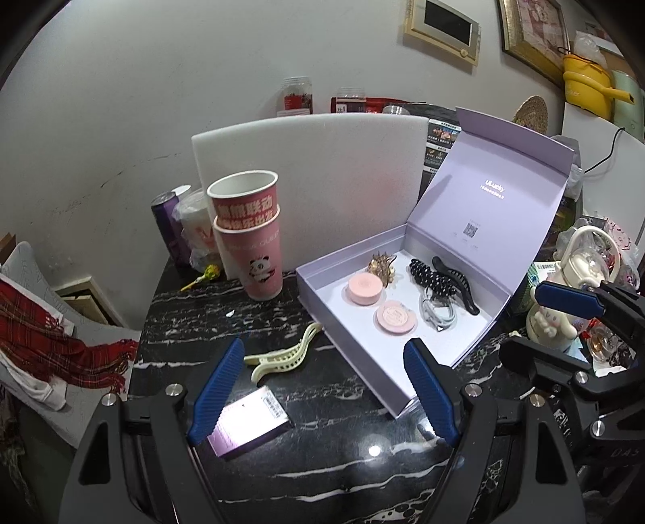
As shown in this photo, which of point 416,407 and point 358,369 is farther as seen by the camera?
point 358,369

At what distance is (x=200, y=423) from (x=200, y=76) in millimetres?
589

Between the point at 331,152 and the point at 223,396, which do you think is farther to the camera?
the point at 331,152

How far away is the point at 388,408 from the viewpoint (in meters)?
0.236

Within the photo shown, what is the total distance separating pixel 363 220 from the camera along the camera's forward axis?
0.390m

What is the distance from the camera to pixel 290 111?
37.0 centimetres

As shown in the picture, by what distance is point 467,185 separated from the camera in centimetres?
34.1

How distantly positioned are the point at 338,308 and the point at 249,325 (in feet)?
0.423

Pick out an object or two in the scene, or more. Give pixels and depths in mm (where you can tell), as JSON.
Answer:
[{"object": "white foam board", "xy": [315, 181], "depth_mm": 333}, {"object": "small purple box", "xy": [252, 421], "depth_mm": 216}, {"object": "black beaded clip", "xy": [429, 277], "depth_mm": 346}, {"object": "coiled cable", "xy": [437, 312]}, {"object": "cream hair clip", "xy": [281, 355], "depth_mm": 278}, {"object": "red plaid cloth", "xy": [48, 343]}]

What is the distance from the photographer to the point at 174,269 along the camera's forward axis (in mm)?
438

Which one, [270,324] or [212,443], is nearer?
[212,443]

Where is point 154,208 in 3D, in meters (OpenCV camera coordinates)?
(-0.292, -0.112, 0.351)

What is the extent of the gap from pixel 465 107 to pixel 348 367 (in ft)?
2.333

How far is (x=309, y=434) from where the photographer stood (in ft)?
0.724

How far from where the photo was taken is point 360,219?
0.387 meters

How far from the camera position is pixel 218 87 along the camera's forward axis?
0.381m

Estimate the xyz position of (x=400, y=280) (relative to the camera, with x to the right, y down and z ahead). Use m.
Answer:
(0.128, 0.012, 0.385)

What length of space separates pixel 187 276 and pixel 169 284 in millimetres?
39
